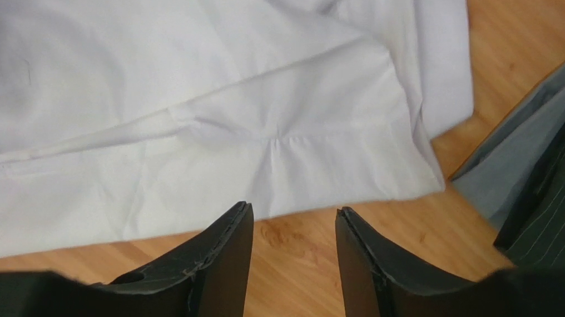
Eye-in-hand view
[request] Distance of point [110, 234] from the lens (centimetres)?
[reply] Point [110, 234] appears at a camera distance of 33.2 cm.
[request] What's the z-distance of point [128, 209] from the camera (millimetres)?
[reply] In this image, the depth of point [128, 209] is roughly 328 mm.
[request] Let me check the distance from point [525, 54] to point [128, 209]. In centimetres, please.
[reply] Point [525, 54] and point [128, 209] sit about 37.8 cm from each other.
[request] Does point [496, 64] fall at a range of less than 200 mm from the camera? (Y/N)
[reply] N.
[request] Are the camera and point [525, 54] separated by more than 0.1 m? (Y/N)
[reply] Y.
